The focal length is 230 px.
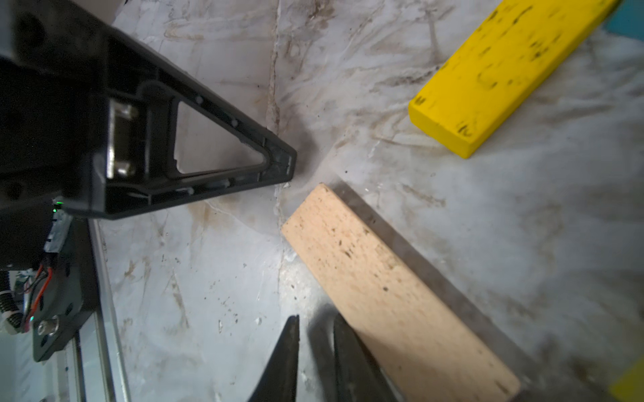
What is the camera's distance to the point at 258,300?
11.8 centimetres

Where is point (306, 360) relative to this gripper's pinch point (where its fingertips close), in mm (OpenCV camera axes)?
(-6, 16, 5)

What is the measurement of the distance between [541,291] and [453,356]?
0.122ft

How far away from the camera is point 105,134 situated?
7.9 centimetres

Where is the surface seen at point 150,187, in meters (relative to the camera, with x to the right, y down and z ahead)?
(-0.067, -0.004, 0.091)

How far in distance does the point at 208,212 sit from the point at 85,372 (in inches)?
5.69

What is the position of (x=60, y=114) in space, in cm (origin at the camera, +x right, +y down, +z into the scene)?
(-8.3, -2.6, 7.2)

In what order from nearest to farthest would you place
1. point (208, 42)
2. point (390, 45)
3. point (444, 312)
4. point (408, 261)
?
point (444, 312)
point (408, 261)
point (390, 45)
point (208, 42)

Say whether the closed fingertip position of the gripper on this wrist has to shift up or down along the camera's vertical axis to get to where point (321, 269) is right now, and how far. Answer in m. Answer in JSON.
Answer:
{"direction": "up", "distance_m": 0.024}

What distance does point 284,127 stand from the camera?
0.454 feet

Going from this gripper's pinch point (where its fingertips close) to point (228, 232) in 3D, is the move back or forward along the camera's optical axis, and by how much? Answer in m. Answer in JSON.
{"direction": "forward", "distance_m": 0.042}

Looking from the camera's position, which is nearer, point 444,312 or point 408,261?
point 444,312

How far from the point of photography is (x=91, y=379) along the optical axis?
0.515ft

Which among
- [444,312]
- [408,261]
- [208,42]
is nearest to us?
[444,312]

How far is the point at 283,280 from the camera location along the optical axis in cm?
11.4

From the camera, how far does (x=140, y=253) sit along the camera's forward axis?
0.554 ft

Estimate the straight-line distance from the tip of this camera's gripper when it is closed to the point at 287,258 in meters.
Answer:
0.034

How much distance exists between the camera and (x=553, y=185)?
8.0 cm

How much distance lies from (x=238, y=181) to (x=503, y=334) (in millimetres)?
116

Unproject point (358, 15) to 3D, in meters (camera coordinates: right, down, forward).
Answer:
(0.025, -0.103, 0.135)

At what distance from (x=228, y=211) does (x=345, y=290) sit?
90 millimetres

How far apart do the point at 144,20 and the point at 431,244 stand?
38.5 centimetres

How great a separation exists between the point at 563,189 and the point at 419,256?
5.2cm

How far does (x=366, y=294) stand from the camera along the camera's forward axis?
0.083 meters

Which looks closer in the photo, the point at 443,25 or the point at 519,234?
the point at 519,234

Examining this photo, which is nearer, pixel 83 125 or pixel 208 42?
pixel 83 125

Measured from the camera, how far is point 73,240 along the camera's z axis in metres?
0.193
